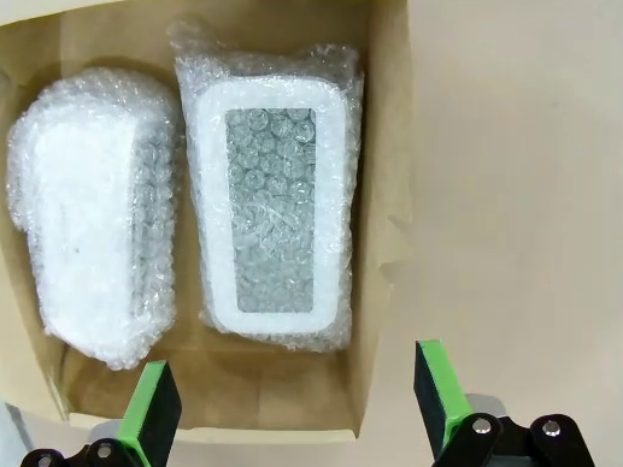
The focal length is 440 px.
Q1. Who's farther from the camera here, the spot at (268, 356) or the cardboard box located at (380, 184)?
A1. The spot at (268, 356)

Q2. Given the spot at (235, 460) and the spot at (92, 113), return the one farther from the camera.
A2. The spot at (235, 460)

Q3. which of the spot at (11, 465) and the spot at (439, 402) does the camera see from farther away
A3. The spot at (11, 465)

